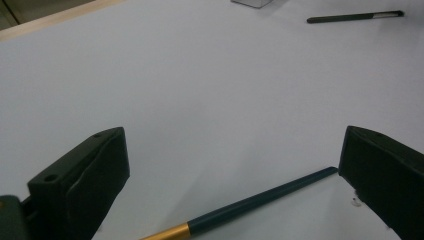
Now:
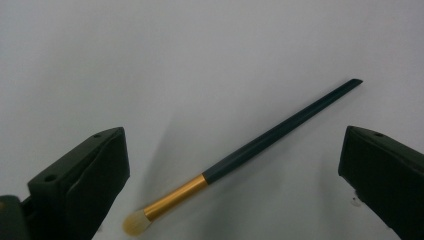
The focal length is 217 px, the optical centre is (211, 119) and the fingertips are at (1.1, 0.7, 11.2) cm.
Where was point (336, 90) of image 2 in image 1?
[316, 173]
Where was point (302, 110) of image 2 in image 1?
[286, 183]
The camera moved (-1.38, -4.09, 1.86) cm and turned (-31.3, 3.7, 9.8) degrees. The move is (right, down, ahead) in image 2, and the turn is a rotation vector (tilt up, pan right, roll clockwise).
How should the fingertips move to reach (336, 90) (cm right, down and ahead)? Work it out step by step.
Match in image 1: (316, 173)
Lens distortion: small
Without the rotation = (316, 173) rotated by (31.3, -3.7, -9.8) degrees = (300, 34)
Parallax in y = 34 - 90 = -56 px
Pixels from centre = 34 - 119 = -85 px
Depth = (focal length * move down - pixels from centre * move ahead) / parallax = (217 * (-4.09) - (-85) * 1.86) / (-56) = (-887.53 - (-158.1)) / (-56) = -729.43 / (-56) = 13.0 cm
Right of the camera = (x - centre x) * depth / focal length = (336 - 211) * 13.0 / 217 = 7.5 cm
Down from the camera = (y - centre y) * depth / focal length = (90 - 119) * 13.0 / 217 = -1.7 cm
From the fingertips = (right, down, depth) - fingertips = (7.5, -1.7, 13.0) - (1.1, 0.7, 11.2) = (6.4, -2.4, 1.8) cm
Between the fingers? no
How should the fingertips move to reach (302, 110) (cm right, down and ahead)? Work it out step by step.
Match in image 1: (286, 183)
Lens distortion: small
Without the rotation = (286, 183) rotated by (31.3, -3.7, -9.8) degrees = (270, 49)
Parallax in y = 49 - 110 = -61 px
Pixels from centre = 49 - 119 = -70 px
Depth = (focal length * move down - pixels from centre * move ahead) / parallax = (217 * (-4.09) - (-70) * 1.86) / (-61) = (-887.53 - (-130.2)) / (-61) = -757.33 / (-61) = 12.4 cm
Right of the camera = (x - centre x) * depth / focal length = (302 - 211) * 12.4 / 217 = 5.2 cm
Down from the camera = (y - centre y) * depth / focal length = (110 - 119) * 12.4 / 217 = -0.5 cm
From the fingertips = (right, down, depth) - fingertips = (5.2, -0.5, 12.4) - (1.1, 0.7, 11.2) = (4.1, -1.2, 1.2) cm
Between the fingers? no
